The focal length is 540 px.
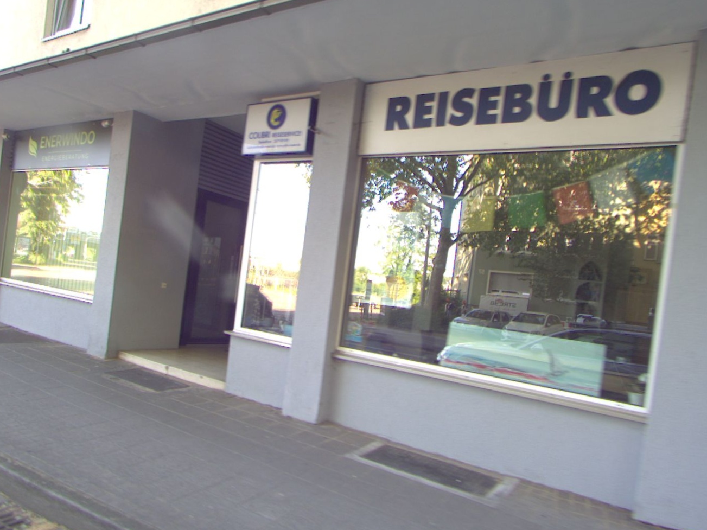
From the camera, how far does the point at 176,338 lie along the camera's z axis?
766cm

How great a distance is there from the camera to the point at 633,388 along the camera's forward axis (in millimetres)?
4531

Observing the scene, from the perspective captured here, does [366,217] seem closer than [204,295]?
Yes

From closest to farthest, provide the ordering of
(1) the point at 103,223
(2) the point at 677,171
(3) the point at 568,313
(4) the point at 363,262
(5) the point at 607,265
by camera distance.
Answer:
(2) the point at 677,171, (4) the point at 363,262, (1) the point at 103,223, (5) the point at 607,265, (3) the point at 568,313

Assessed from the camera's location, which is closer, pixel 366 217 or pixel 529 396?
pixel 529 396

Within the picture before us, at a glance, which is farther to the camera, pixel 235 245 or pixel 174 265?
pixel 235 245

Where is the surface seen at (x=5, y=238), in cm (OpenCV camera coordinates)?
(-597, -44, 868)

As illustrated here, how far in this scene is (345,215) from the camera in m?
5.09

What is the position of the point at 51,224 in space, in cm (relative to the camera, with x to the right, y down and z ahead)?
(-528, -69, 895)

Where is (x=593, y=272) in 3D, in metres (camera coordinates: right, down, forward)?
(3.88, 0.13, 9.17)

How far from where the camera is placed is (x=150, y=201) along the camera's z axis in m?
7.13

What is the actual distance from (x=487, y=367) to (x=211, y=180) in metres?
5.52

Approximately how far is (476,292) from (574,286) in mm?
1614

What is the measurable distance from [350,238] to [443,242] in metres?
3.69

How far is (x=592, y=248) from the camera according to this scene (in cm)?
923

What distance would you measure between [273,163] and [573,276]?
20.5ft

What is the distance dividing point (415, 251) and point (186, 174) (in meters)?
4.19

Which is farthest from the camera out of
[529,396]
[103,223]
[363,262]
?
[103,223]

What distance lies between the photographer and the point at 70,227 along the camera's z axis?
865 cm

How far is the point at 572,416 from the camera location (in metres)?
4.08

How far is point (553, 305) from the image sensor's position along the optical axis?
10.1 meters

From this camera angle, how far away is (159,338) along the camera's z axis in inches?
291

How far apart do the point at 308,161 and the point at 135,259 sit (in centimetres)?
302
